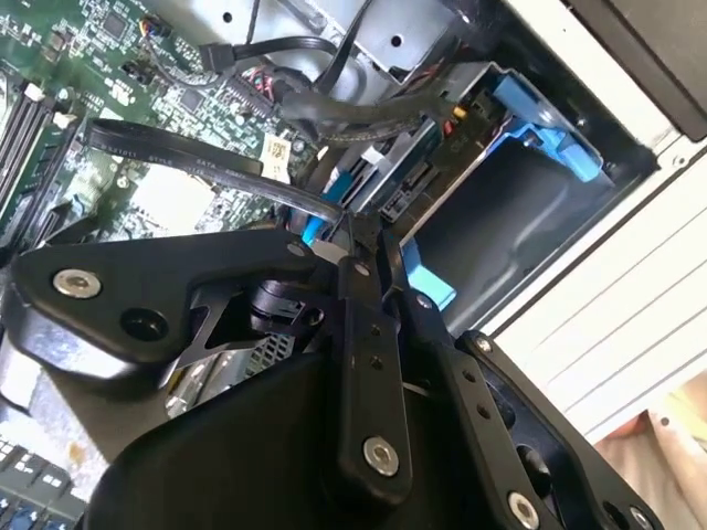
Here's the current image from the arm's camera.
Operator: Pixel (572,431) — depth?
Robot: 94 mm
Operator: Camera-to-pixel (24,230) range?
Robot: 307 mm
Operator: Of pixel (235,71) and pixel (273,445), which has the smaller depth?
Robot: pixel (273,445)
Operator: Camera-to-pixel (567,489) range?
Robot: 84 mm
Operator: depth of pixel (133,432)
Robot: 64 mm
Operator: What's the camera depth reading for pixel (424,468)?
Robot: 73 mm
